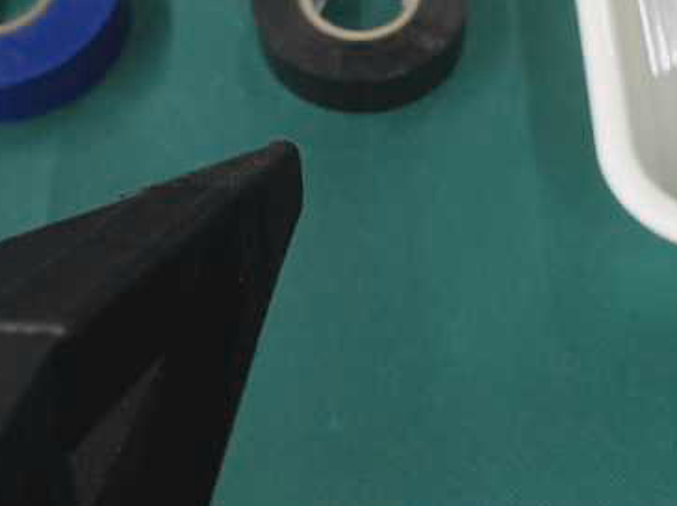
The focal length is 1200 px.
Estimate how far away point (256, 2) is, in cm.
36.1
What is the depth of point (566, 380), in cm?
32.5
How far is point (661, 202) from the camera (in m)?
0.309
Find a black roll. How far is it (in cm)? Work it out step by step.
Position in the image: (375, 69)
Edges: (255, 10), (464, 10)
Apparent span = 464 - 255 = 209 px
Actual span ≈ 6.3 cm
Distance from the camera = focal length * actual span / apparent span = 1200 * 6.3 / 209 = 36.2 cm
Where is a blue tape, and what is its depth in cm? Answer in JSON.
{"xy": [25, 69], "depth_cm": 34.4}
